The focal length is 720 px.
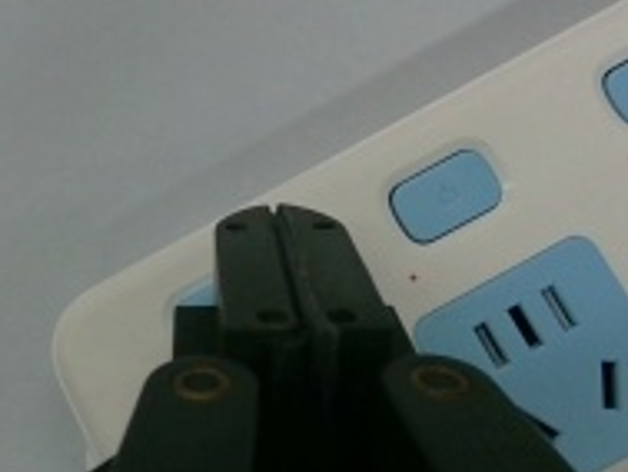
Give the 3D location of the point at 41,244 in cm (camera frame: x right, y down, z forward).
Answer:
(-6.2, 0.2, 15.7)

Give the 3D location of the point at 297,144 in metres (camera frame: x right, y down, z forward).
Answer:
(-0.004, -0.021, 0.162)

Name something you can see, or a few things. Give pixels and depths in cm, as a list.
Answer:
- power strip (579, 231): 13.0 cm

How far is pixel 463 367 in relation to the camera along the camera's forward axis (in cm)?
7.9

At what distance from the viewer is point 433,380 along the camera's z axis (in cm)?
7.6

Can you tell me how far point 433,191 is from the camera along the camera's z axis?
131mm

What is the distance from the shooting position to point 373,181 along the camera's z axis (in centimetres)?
13.2

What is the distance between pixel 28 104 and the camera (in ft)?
0.530

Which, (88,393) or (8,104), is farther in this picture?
(8,104)

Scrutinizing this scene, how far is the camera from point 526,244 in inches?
5.13

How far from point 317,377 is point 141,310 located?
0.190 ft

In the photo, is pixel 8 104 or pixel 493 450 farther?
pixel 8 104

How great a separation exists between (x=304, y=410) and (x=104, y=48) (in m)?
0.115

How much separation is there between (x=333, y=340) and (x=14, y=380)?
103mm

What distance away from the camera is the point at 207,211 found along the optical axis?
160mm

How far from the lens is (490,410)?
72 millimetres

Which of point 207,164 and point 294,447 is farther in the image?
point 207,164
